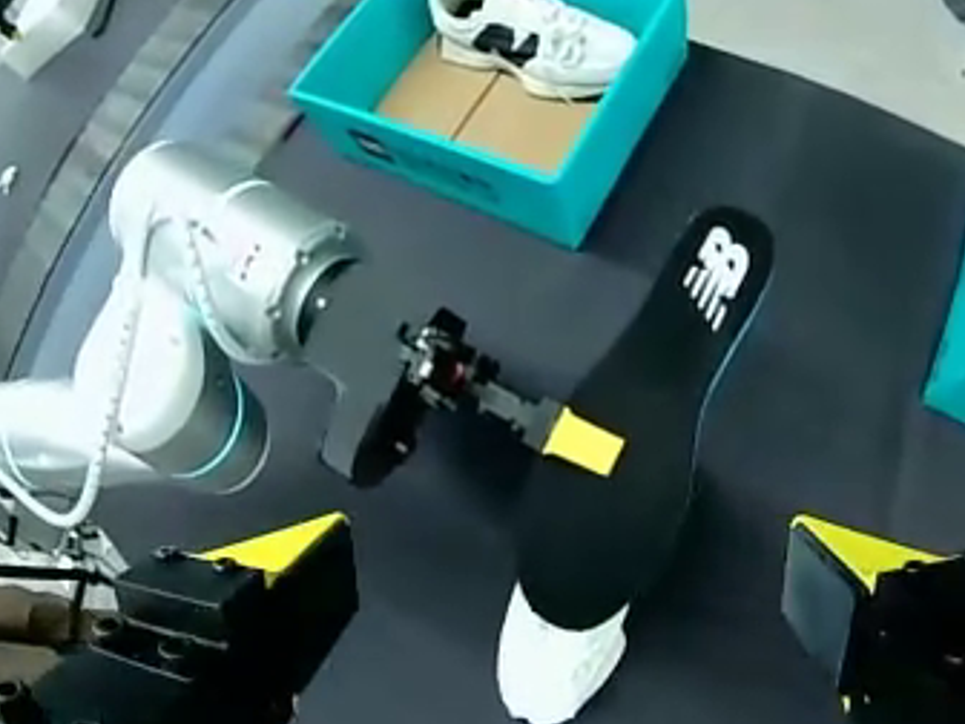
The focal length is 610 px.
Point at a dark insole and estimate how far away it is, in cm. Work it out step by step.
Position in the image: (601, 532)
Edges: (580, 383), (696, 441)
Span in the image = √((696 - 580)² + (441 - 383)²) = 130 px
Physical span ≈ 7.0 cm
Depth = focal length · physical span / span in the image = 610 · 7.0 / 130 = 32.8 cm
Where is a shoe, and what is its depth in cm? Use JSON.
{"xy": [512, 30], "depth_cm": 66.2}
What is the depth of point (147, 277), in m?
0.318
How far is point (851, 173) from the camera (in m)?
0.622
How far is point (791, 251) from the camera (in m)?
0.605
